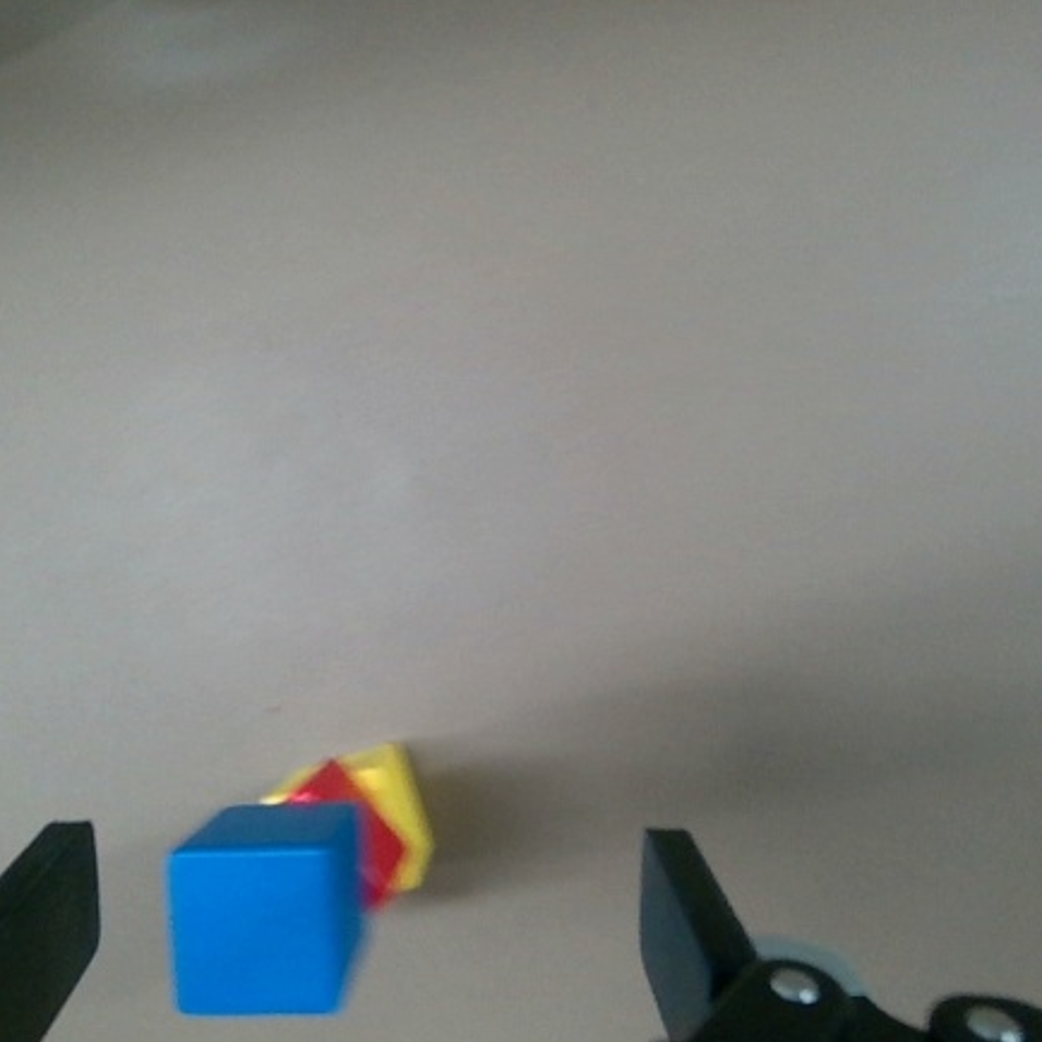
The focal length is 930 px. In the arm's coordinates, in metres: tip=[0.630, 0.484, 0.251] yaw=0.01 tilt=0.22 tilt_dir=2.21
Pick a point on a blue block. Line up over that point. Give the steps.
Blue block: at (267, 913)
Where the gripper would land: (487, 683)
Offset right in the picture ≈ -0.049 m
Offset up in the picture ≈ -0.044 m
Picture right, in the arm's axes = (cos(yaw), sin(yaw)) = (cos(0.01), sin(0.01)) = (1.000, 0.010)
Picture up, in the arm's axes = (-sin(yaw), cos(yaw)) = (-0.010, 1.000)
Move = offset right × picture right + offset up × picture up = -0.049 × (1.000, 0.010) + (-0.044) × (-0.010, 1.000) = (-0.049, -0.044) m
New position = tip + move = (0.630, 0.484) + (-0.049, -0.044) = (0.581, 0.440) m
Distance to move = √((-0.049)² + (-0.044)²) = 0.066 m
Lined up already (within 0.02 m)? 0.066 ≥ 0.02, so no
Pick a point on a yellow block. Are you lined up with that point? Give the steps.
Yellow block: at (382, 769)
Where the gripper would land: (487, 683)
Offset right in the picture ≈ -0.042 m
Offset up in the picture ≈ -0.033 m
Picture right, in the arm's axes = (cos(yaw), sin(yaw)) = (cos(0.01), sin(0.01)) = (1.000, 0.010)
Picture up, in the arm's axes = (-sin(yaw), cos(yaw)) = (-0.010, 1.000)
Move = offset right × picture right + offset up × picture up = -0.042 × (1.000, 0.010) + (-0.033) × (-0.010, 1.000) = (-0.042, -0.033) m
New position = tip + move = (0.630, 0.484) + (-0.042, -0.033) = (0.588, 0.451) m
Distance to move = √((-0.042)² + (-0.033)²) = 0.053 m
Lined up (within 0.02 m)? 0.053 ≥ 0.02, so no
